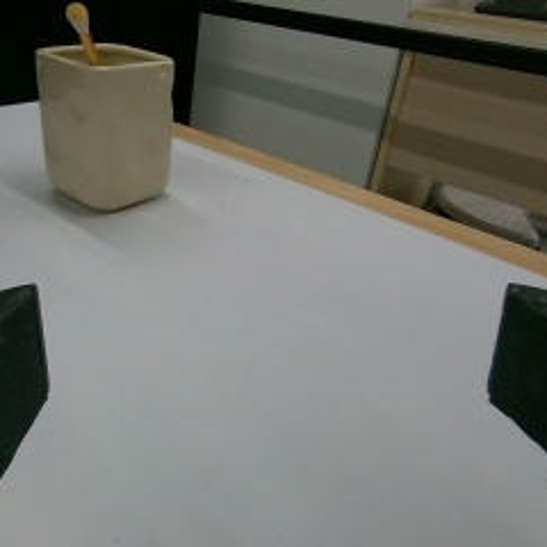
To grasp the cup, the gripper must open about 97 mm.
